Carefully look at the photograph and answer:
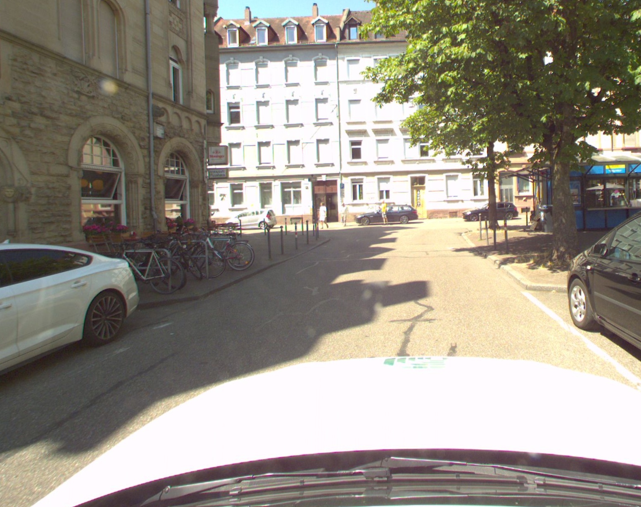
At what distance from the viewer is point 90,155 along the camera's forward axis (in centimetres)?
1259

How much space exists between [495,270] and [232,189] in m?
32.0

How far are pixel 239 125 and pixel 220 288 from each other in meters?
30.5

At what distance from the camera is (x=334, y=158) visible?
35.2 meters

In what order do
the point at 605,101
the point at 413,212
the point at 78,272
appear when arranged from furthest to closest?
the point at 413,212
the point at 605,101
the point at 78,272

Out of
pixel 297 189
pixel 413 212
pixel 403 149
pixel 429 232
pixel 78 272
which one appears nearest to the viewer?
pixel 78 272

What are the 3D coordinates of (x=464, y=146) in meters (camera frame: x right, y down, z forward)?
(7.11, -5.13, 18.29)

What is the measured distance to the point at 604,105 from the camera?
769 centimetres

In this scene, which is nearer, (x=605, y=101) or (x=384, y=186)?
(x=605, y=101)

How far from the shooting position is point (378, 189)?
34.8 meters

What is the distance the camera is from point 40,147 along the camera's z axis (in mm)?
10788

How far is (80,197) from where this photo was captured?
1202 centimetres

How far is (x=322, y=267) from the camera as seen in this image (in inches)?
426

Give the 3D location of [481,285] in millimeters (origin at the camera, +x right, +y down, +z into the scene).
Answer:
(3055, 633, 7220)

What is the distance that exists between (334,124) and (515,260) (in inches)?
1127

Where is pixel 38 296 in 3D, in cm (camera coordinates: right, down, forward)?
(-283, 39, 505)

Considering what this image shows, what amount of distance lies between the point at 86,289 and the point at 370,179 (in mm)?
30703

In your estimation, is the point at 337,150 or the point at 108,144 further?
the point at 337,150

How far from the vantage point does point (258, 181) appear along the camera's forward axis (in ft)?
122

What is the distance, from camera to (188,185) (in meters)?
17.2

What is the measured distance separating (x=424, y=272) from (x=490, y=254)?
9.26ft

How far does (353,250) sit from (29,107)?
922 centimetres

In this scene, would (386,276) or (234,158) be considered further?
(234,158)
